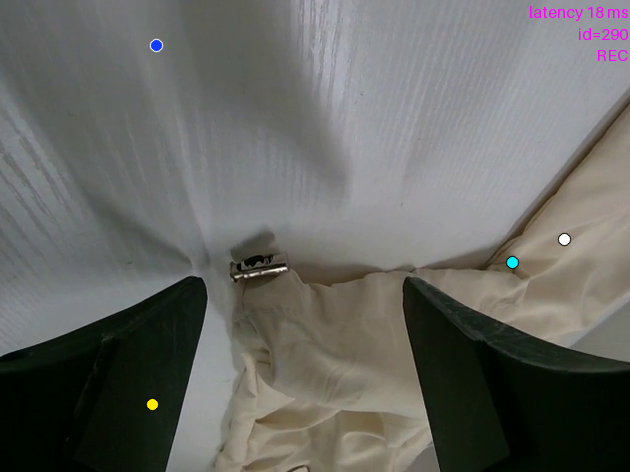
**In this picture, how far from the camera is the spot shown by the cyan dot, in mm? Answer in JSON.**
{"answer_mm": 250}

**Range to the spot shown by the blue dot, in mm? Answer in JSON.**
{"answer_mm": 90}

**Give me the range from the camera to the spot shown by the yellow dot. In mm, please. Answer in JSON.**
{"answer_mm": 102}

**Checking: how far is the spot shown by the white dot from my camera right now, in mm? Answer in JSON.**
{"answer_mm": 259}

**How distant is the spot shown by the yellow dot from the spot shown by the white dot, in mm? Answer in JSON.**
{"answer_mm": 268}

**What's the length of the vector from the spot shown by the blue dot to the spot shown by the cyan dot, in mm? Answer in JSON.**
{"answer_mm": 238}

